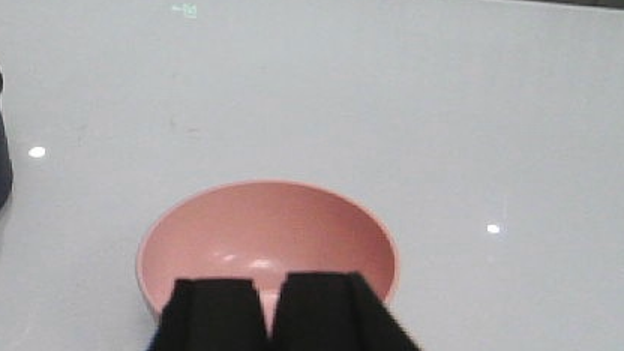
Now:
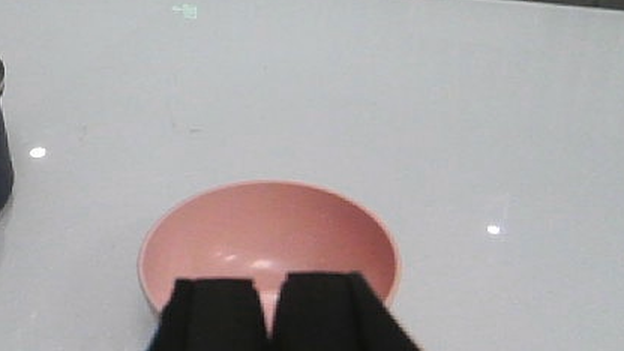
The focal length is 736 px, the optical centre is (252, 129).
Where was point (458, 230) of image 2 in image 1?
[457, 229]
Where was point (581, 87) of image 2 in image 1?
[581, 86]
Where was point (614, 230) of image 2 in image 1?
[614, 229]
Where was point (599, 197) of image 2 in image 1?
[599, 196]
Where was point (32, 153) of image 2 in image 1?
[31, 153]
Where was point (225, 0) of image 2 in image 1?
[224, 0]
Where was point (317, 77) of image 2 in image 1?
[316, 76]
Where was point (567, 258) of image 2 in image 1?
[567, 258]
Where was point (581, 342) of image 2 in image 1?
[581, 342]
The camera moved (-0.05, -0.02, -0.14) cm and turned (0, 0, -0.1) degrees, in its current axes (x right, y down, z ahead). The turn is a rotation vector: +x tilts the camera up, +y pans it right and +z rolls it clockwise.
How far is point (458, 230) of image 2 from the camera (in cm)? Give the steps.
Match in image 1: (457, 229)
Lens distortion: small
With the camera's turn undone = (457, 229) rotated by (0, 0, 0.1) degrees = (457, 229)
Shift in x = 457 - 458 = -1 px, too small to triangulate
Depth by eye: about 49.0 cm
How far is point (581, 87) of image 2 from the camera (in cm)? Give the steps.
Match in image 1: (581, 86)
Lens distortion: small
With the camera's turn undone = (581, 86) rotated by (0, 0, 0.1) degrees = (581, 87)
Shift in x = 581 - 581 = 0 px, too small to triangulate
Depth by eye: about 67.0 cm
